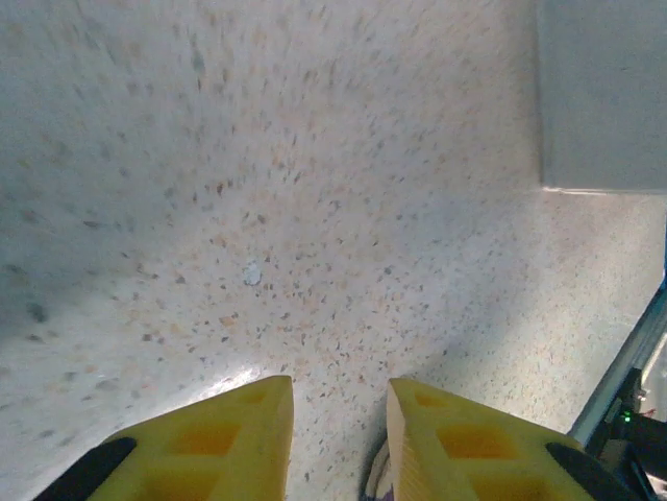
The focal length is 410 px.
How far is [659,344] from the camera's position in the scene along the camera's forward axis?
0.632 meters

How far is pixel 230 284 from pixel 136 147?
5.3 centimetres

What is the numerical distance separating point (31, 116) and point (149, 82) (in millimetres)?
32

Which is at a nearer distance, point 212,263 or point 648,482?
point 212,263

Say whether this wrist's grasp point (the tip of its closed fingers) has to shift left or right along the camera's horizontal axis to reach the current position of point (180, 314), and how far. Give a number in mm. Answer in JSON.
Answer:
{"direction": "left", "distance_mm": 50}

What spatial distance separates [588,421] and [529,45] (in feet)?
1.266

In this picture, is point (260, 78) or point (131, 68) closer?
point (131, 68)

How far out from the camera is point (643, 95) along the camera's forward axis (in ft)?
0.778

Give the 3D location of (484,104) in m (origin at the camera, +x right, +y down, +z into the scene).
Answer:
(0.088, -0.084, 0.234)

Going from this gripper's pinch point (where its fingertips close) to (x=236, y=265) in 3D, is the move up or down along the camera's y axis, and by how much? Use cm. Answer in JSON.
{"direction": "up", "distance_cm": 2.9}

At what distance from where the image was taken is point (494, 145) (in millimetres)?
247

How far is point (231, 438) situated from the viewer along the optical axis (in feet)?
0.224

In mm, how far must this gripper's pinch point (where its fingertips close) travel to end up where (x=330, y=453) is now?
105

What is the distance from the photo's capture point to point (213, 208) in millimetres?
134

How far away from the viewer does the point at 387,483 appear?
0.635ft

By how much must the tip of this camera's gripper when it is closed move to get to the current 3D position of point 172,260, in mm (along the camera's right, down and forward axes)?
(-52, -31, 34)

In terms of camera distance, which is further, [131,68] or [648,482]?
[648,482]

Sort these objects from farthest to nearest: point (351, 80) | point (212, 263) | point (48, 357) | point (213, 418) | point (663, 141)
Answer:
point (663, 141), point (351, 80), point (212, 263), point (48, 357), point (213, 418)

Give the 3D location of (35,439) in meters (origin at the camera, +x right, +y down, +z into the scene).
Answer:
(-0.080, 0.051, 0.108)

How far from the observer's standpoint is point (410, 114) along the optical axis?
0.193m

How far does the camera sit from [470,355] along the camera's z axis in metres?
0.253

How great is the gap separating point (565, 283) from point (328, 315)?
26.7cm

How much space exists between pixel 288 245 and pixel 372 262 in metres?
0.048

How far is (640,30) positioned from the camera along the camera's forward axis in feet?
0.759

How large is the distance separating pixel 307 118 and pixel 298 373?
101 mm

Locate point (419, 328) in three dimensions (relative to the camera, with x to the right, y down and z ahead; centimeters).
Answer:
(4.6, 4.1, 21.5)

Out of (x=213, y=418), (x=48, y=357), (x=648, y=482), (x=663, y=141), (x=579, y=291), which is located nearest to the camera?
(x=213, y=418)
